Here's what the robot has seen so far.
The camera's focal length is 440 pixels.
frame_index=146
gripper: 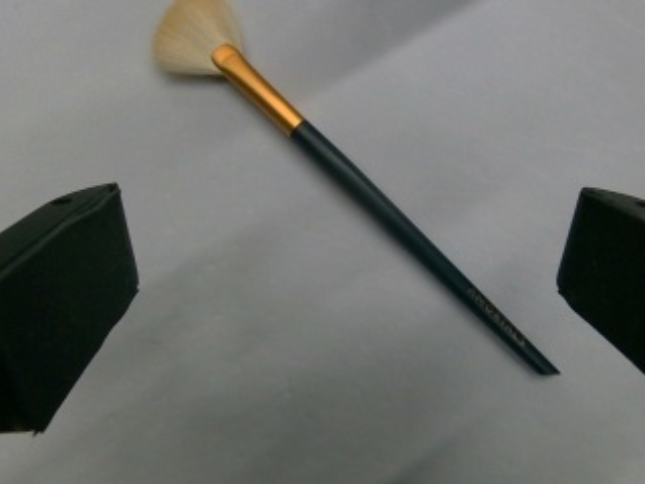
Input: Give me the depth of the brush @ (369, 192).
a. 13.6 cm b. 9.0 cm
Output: a
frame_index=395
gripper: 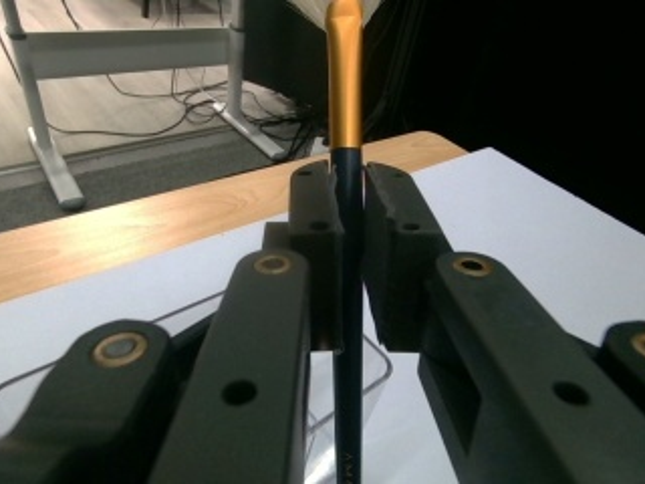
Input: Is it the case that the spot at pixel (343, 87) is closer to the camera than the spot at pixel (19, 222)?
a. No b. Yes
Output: b
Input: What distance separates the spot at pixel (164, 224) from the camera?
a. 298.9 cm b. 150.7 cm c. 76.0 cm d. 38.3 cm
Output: d
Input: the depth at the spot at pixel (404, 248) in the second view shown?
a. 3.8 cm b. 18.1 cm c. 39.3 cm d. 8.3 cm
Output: d
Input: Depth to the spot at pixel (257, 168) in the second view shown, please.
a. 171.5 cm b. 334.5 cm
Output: a
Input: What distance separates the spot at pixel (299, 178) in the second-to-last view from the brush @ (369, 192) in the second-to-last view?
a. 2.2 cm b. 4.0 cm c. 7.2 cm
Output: a
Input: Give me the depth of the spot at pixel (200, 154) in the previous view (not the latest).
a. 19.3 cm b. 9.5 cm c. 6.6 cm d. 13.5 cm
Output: d
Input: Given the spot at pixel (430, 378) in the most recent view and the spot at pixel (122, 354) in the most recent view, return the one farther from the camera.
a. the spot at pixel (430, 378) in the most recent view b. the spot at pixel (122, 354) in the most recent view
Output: a
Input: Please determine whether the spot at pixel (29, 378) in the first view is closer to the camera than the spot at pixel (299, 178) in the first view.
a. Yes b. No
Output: a
